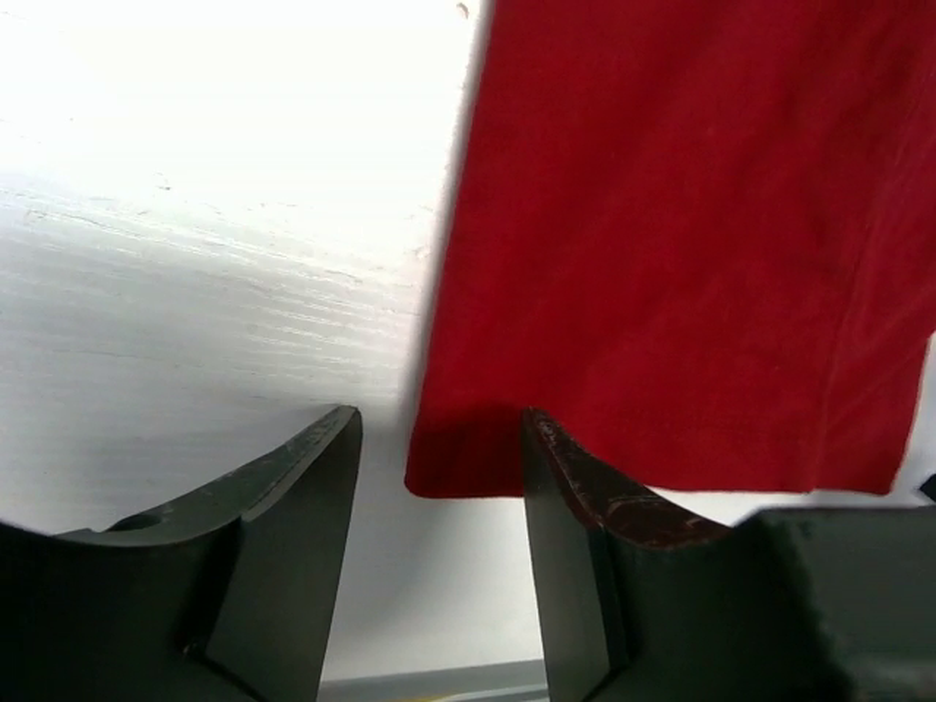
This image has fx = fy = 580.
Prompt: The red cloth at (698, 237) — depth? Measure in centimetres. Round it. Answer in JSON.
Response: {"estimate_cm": 18}

